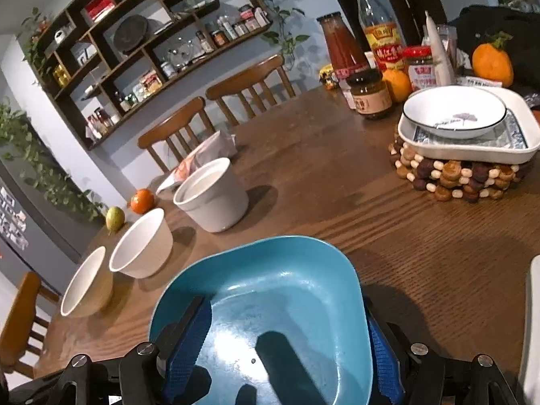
- where is the round white dish at 455,117 relative to the white pot at 213,197 in camera left/right, up/down, forward/back terms?
- Right: 25.4 centimeters, up: 8.1 centimeters, back: 7.3 centimeters
- At a 20 centimeters opening, is the white pot at 213,197 too wide for the gripper fingers? Return a boolean.
- False
